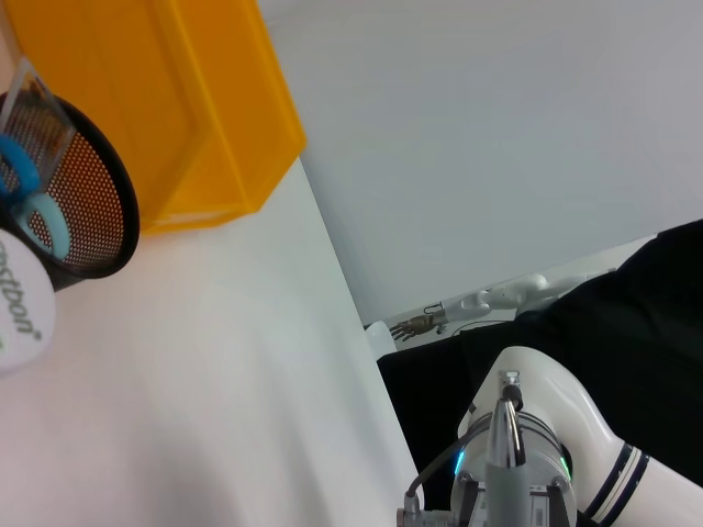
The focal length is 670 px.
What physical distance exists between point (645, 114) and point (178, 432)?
1.947 ft

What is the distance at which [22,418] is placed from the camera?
348 millimetres

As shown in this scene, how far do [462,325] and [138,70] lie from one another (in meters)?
2.120

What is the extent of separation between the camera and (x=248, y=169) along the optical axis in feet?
1.721

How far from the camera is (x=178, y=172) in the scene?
15.57 inches

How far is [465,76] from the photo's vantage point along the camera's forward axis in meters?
0.785

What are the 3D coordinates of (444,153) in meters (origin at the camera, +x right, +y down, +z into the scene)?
(0.122, -0.137, 0.810)

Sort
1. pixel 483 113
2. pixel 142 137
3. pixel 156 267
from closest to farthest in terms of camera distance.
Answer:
pixel 142 137, pixel 156 267, pixel 483 113

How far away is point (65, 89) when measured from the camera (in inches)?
16.77

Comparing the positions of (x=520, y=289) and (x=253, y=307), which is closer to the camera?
(x=253, y=307)

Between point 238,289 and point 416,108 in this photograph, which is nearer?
point 238,289

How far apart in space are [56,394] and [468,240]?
558 mm

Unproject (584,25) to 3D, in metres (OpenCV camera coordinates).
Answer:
(0.263, -0.262, 0.736)

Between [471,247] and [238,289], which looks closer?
[238,289]

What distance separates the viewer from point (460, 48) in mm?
780

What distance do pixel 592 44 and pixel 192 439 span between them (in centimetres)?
59.0

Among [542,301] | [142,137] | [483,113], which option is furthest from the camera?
[542,301]

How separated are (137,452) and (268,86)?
280 mm

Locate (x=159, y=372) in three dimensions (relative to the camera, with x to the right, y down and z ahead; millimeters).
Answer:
(-125, 73, 457)

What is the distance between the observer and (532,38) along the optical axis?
2.477ft

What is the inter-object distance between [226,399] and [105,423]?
0.129m

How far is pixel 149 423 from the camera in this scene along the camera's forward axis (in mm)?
432

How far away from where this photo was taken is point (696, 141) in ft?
2.392
